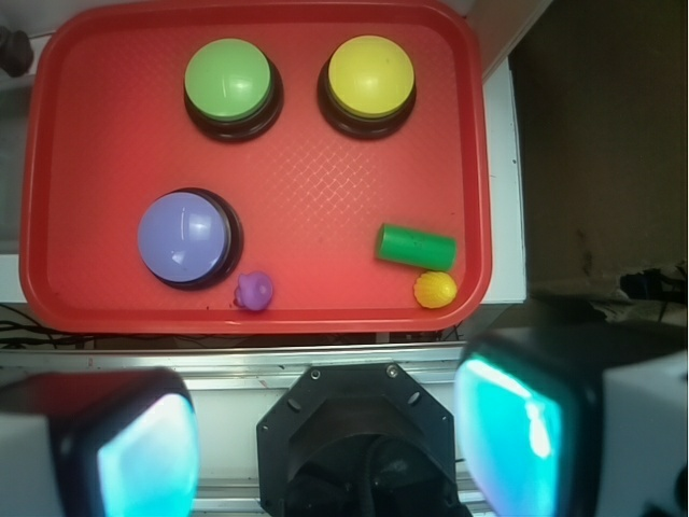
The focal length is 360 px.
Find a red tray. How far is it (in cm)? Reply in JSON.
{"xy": [98, 162], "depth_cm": 31.8}
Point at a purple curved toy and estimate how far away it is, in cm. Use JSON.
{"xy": [254, 290], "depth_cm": 29.2}
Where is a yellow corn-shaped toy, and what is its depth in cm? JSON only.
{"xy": [436, 290], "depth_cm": 28.9}
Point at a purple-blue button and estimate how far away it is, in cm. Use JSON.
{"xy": [185, 235], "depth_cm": 28.4}
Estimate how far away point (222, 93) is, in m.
0.296
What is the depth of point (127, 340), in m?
0.307
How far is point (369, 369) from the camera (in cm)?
27.7
